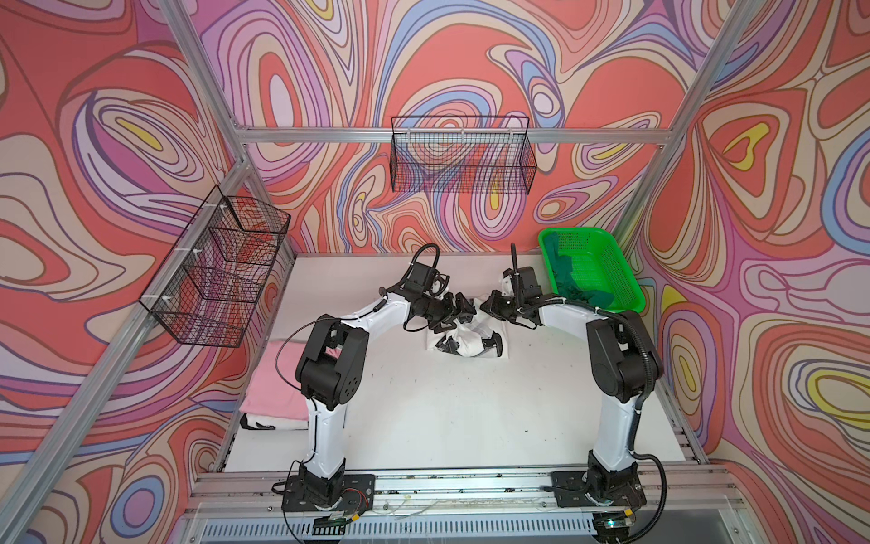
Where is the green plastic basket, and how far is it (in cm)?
(599, 260), 121.1 cm
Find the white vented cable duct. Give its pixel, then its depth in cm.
(562, 528), 70.9 cm
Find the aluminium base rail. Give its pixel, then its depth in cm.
(479, 496), 75.0 cm
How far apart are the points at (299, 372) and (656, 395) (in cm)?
90.9
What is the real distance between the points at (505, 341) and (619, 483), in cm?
42.4
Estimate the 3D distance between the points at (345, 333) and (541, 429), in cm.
57.7
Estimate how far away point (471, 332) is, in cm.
99.8
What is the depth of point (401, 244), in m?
1.252
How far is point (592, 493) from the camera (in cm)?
72.2
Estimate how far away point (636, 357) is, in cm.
55.0
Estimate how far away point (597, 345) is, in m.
0.557
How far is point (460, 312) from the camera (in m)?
0.842
